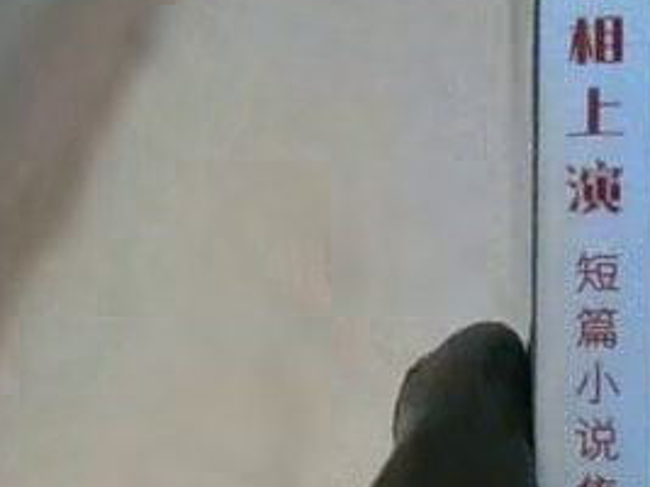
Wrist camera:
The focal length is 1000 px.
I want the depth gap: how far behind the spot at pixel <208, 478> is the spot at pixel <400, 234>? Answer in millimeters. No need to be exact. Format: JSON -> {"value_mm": 144}
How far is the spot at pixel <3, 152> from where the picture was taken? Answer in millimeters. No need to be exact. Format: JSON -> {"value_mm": 644}
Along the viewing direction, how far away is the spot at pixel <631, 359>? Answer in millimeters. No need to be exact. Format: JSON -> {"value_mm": 71}
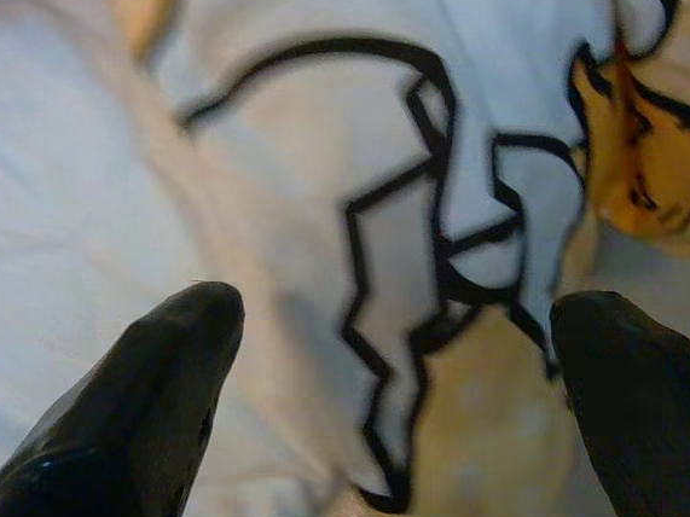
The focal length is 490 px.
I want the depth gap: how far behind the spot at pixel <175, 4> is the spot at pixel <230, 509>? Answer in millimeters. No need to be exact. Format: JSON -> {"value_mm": 23}
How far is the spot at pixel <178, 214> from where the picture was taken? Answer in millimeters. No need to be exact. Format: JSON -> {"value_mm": 139}
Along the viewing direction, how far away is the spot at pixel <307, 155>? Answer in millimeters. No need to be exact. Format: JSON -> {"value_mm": 121}
